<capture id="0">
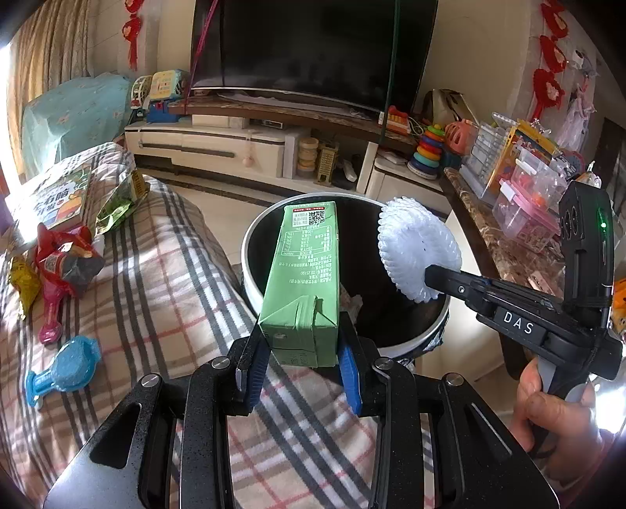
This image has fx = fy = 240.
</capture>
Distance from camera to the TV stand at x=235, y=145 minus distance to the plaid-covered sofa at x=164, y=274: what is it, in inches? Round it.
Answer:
The TV stand at x=235, y=145 is 33 inches farther back.
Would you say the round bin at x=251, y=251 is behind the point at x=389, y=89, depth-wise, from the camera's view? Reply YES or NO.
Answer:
NO
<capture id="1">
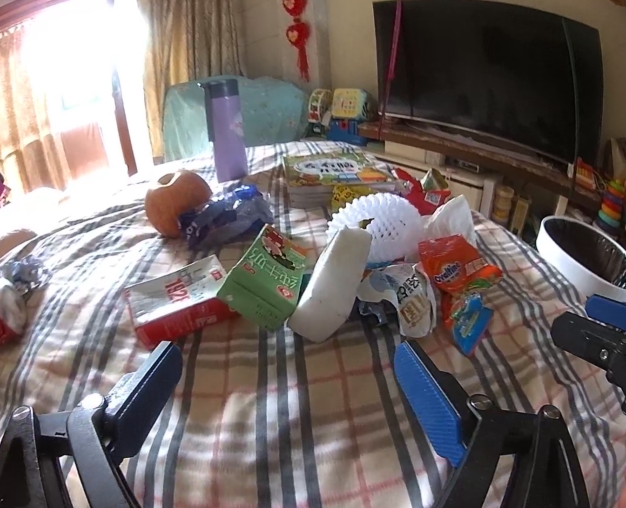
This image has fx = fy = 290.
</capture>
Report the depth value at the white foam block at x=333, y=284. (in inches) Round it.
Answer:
It's 7 inches away.
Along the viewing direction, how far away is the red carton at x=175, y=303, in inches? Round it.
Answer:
Depth: 8 inches.
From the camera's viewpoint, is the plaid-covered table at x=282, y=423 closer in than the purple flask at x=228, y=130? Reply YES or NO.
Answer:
YES
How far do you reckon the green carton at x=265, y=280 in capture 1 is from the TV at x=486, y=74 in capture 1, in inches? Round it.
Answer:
Roughly 56 inches in a straight line.
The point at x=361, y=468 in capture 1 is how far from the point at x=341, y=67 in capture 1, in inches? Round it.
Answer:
Close to 83 inches.
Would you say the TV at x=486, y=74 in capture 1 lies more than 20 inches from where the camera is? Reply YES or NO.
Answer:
YES
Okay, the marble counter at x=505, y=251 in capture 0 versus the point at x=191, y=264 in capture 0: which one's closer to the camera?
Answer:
The point at x=191, y=264 in capture 0, by the look of it.
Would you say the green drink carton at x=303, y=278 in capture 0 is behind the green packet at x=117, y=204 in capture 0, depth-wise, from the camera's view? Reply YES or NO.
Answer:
NO
